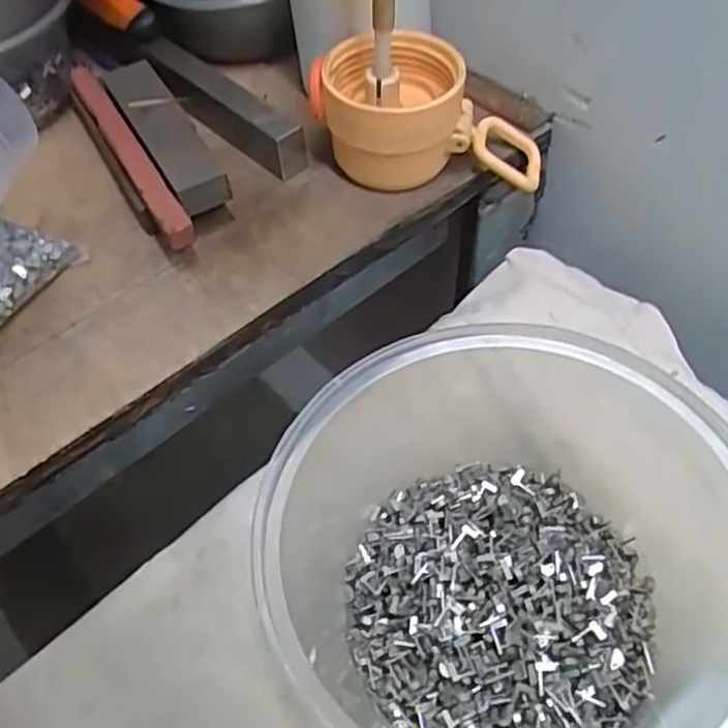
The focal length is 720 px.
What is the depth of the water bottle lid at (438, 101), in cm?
33.7
